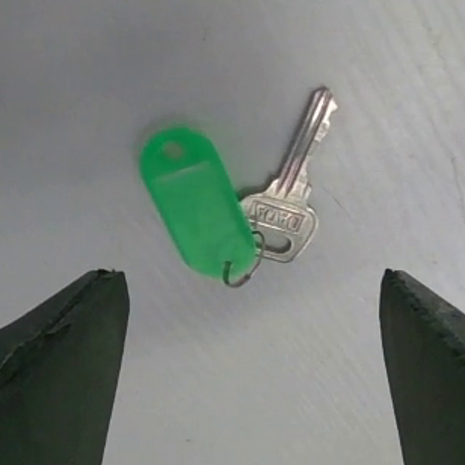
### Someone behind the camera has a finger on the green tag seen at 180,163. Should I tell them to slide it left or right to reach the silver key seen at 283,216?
right

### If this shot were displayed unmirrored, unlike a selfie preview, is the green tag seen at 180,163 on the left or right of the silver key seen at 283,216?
left

